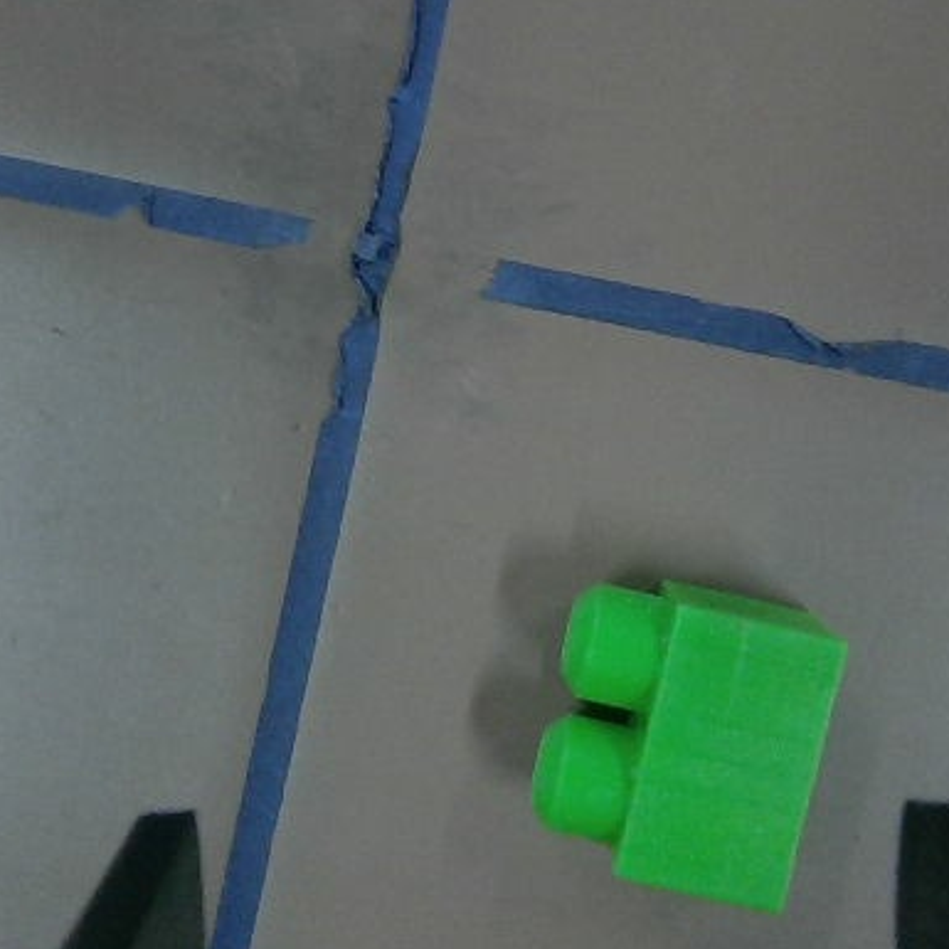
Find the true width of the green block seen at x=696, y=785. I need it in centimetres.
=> Somewhere near 5.9 cm.
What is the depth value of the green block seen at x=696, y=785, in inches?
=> 9.7 in.
